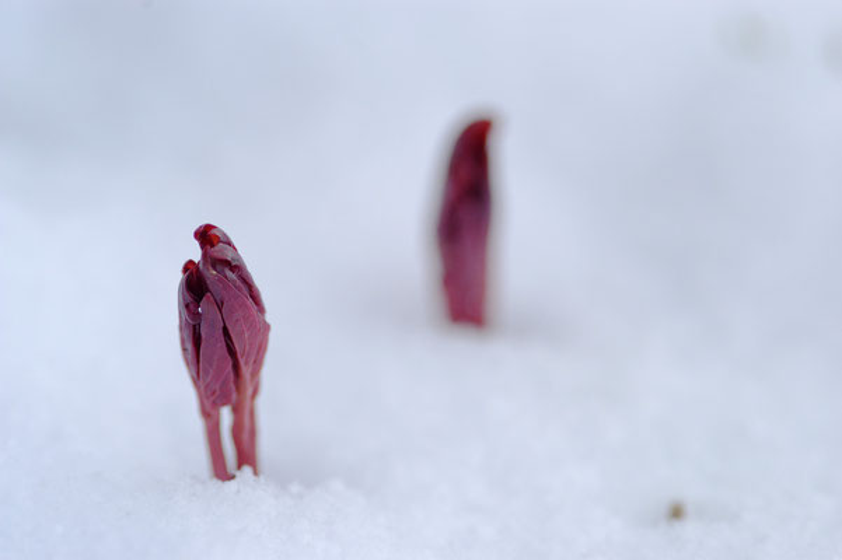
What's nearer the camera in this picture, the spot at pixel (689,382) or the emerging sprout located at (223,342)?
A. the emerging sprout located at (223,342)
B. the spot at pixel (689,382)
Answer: A.
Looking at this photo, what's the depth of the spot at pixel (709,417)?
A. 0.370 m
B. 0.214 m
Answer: A.
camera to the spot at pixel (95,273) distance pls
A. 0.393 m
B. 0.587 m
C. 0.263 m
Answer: A.
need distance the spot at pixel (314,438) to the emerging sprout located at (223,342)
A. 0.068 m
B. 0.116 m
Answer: A.
